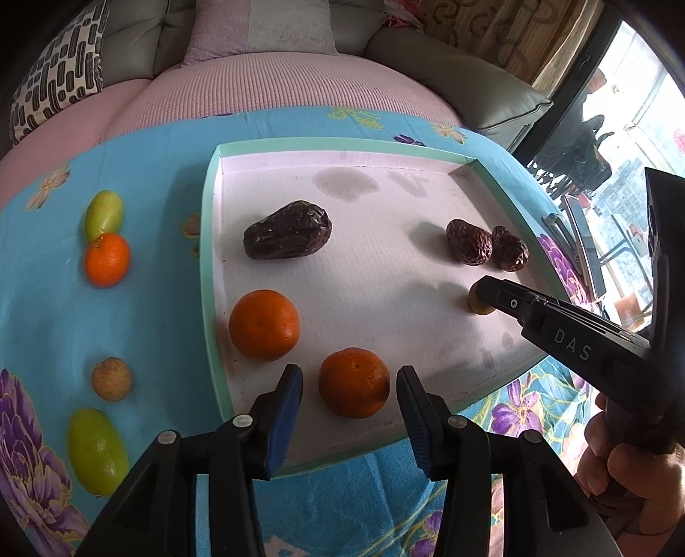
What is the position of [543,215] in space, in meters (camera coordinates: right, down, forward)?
(0.316, -0.139, 0.319)

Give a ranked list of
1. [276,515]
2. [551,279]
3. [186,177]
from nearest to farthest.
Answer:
[276,515], [186,177], [551,279]

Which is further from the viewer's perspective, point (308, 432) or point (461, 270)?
point (461, 270)

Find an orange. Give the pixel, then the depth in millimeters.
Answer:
(354,382), 113 millimeters

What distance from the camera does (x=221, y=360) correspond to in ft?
0.38

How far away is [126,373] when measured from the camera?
0.333 feet

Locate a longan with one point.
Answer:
(111, 379)

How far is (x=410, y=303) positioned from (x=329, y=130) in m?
0.23

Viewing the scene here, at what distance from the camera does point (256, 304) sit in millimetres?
118

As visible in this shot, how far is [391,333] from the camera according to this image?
0.528ft

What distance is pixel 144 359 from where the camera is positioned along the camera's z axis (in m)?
0.12

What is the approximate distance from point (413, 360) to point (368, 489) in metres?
0.08

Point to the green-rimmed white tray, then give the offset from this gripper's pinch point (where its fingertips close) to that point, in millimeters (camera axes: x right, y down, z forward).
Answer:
(210, 257), offset (-77, -60, 3)

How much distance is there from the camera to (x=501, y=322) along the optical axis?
0.19 metres

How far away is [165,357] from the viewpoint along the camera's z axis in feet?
0.40

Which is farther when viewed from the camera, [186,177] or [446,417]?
[186,177]

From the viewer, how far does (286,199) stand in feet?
0.63

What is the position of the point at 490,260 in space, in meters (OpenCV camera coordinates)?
(0.133, -0.039, 0.216)

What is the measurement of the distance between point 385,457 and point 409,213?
0.19 metres

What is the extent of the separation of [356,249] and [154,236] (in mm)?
154
